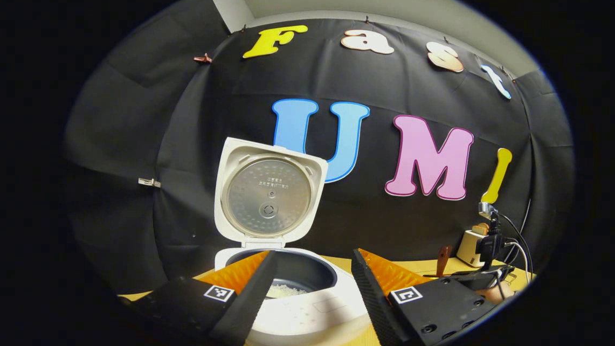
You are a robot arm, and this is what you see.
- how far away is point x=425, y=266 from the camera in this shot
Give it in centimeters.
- ~49.9 centimeters
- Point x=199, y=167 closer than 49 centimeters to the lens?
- no
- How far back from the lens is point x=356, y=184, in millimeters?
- ~541 millimeters
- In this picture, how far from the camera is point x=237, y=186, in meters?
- ~0.338 meters
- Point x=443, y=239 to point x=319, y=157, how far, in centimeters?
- ~66.2 centimeters
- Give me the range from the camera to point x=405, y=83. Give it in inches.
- ~19.4 inches
